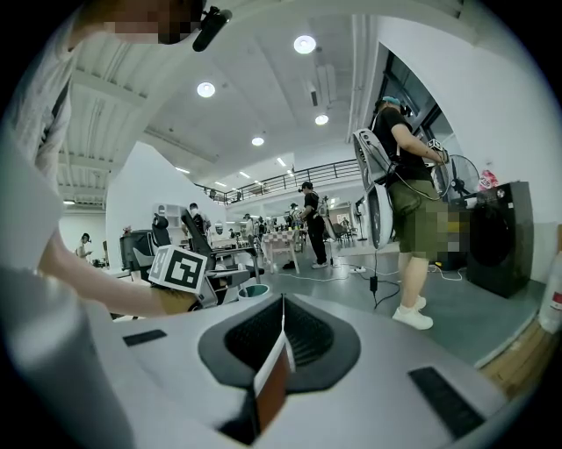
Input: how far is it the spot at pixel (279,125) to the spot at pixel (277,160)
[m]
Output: 2.27
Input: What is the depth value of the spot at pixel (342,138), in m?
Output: 5.91
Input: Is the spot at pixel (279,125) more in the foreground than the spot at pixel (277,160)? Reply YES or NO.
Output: YES.
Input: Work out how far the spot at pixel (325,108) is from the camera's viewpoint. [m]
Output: 4.33
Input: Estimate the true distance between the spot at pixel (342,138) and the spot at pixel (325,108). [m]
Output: 2.08
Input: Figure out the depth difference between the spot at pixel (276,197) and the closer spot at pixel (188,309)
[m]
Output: 6.17
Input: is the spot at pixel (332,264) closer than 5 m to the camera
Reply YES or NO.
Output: YES.
